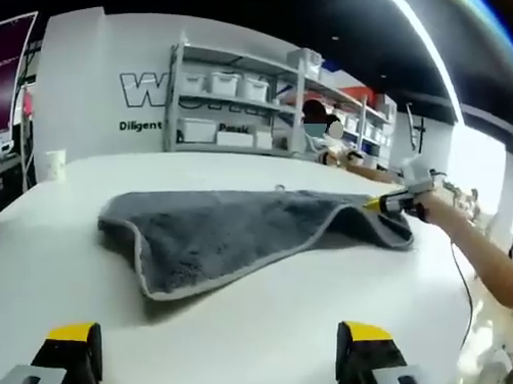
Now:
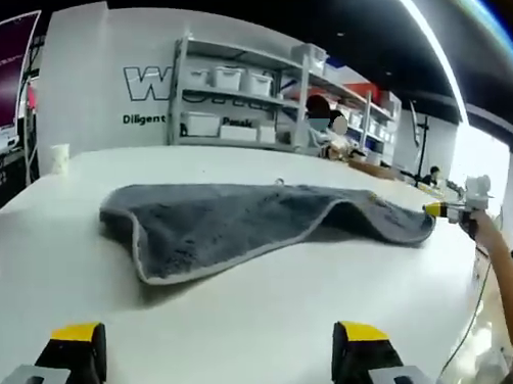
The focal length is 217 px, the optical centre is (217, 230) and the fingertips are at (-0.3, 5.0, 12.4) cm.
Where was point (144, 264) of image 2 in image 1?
[148, 278]
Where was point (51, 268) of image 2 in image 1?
[48, 279]
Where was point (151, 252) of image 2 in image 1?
[155, 265]
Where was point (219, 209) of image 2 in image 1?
[222, 217]
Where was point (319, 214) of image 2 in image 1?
[324, 220]
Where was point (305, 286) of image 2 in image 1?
[313, 296]
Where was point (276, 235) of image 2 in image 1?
[282, 243]
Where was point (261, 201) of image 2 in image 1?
[264, 208]
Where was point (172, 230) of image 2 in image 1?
[174, 240]
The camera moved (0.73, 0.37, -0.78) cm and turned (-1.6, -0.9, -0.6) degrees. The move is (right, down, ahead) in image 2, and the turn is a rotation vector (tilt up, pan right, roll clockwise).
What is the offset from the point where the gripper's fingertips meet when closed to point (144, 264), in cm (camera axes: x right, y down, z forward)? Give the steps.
In image 1: (148, 278)
Lens distortion: small
With the camera's turn undone = (148, 278) rotated by (1.6, 0.9, 0.6) degrees = (152, 271)
Parallax in x = 152 - 144 = 8 px, too small to triangulate
Depth ≈ 18.5 cm
Right of the camera ≈ -6.5 cm
Down from the camera ≈ 3.1 cm
From the fingertips = (right, down, depth) - fingertips = (-6.5, 3.1, 18.5) - (-0.3, 5.0, 12.4) = (-6.2, -1.9, 6.1) cm
If I closed now, would that point be between the fingertips? no
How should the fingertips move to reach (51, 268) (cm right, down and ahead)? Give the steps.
In image 1: (48, 279)
Lens distortion: too large to triangulate
Depth ≈ 17.4 cm
Right of the camera ≈ -17.2 cm
Down from the camera ≈ 3.9 cm
From the fingertips = (right, down, depth) - fingertips = (-17.2, 3.9, 17.4) - (-0.3, 5.0, 12.4) = (-16.9, -1.1, 5.0) cm
If I closed now, would that point be between the fingertips? no
